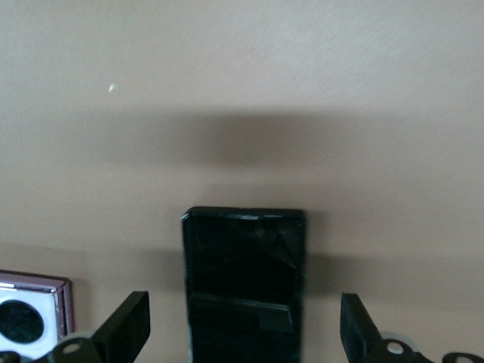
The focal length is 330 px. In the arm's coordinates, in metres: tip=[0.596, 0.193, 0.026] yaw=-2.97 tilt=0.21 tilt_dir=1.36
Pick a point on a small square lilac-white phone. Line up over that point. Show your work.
Small square lilac-white phone: pixel (29, 314)
Going straight down, the gripper lands at: (251, 275)
Error right in the image: about -0.140 m
Error up in the image: about -0.030 m
Image right, in the arm's axes = (cos(yaw), sin(yaw)) = (cos(-2.97), sin(-2.97)) = (-0.985, -0.171)
Image up, in the arm's axes = (-sin(yaw), cos(yaw)) = (0.171, -0.985)
Move = error right * image right + error up * image up = -0.140 * (-0.985, -0.171) + (-0.030) * (0.171, -0.985) = (0.133, 0.053) m
Target = tip + move = (0.596, 0.193) + (0.133, 0.053) = (0.729, 0.246) m
Length of the move = sqrt(0.133^2 + 0.053^2) = 0.143 m
Already lined up (within 0.02 m)? 0.143 >= 0.02, so no
